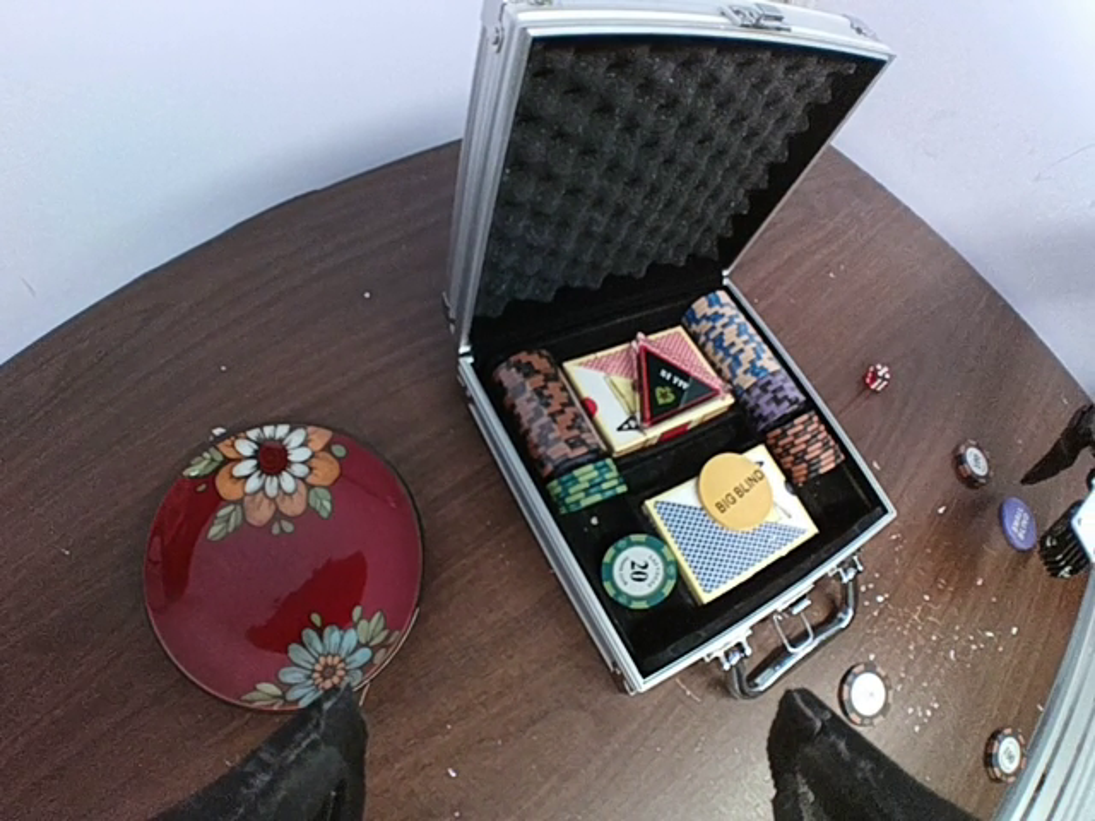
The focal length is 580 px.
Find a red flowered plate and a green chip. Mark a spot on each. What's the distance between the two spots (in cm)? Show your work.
Red flowered plate: at (283, 567), depth: about 27.3 cm
Green chip: at (640, 570), depth: about 29.5 cm
Difference in the image plane: about 18.8 cm
Depth difference = 29.5 - 27.3 = 2.2 cm
Distance = sqrt(difference in the image plane^2 + depth difference^2) = sqrt(18.8^2 + 2.2^2) = 18.9 cm
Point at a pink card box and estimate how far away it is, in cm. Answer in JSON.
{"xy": [599, 409], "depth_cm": 33.3}
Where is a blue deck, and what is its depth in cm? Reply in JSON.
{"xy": [729, 534], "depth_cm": 30.5}
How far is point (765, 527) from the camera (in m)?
0.311
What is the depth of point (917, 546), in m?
0.352
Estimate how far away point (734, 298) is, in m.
0.391
